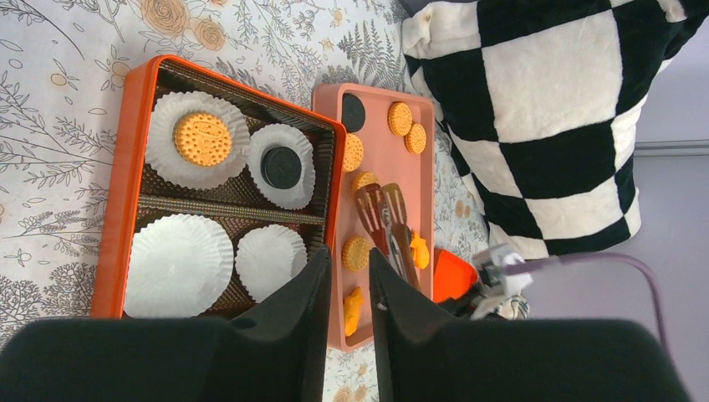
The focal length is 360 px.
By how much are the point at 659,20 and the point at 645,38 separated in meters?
0.020

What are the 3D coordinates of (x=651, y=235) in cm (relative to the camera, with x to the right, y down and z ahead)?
(65.4, 6.8, 78.7)

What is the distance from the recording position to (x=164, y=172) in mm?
297

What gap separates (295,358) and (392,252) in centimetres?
38.2

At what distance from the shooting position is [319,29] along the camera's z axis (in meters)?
0.433

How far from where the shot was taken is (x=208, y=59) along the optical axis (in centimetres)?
33.3

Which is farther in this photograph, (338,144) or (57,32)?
(338,144)

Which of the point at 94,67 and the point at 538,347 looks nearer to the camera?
the point at 538,347

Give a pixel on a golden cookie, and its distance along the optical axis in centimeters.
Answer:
[201,138], 31.7 centimeters

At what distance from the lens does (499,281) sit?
12.75 inches

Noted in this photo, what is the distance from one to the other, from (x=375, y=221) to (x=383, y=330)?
345 millimetres

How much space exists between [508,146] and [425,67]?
0.587ft

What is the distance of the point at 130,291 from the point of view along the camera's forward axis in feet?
0.941

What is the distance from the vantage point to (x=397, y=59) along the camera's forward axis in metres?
0.556

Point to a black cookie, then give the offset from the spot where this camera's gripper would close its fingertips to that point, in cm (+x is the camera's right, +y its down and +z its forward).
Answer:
(281, 167), offset (-7.8, -5.8, 23.4)

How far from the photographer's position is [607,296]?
80.9cm

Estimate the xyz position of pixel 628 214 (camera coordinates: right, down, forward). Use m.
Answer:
(0.543, 0.020, 0.709)

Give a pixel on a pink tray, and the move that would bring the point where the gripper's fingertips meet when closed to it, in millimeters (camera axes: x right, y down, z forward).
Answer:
(393, 167), offset (57, -74, 387)

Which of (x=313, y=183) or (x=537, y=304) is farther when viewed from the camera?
(x=537, y=304)

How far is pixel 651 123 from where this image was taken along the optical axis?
2.667ft
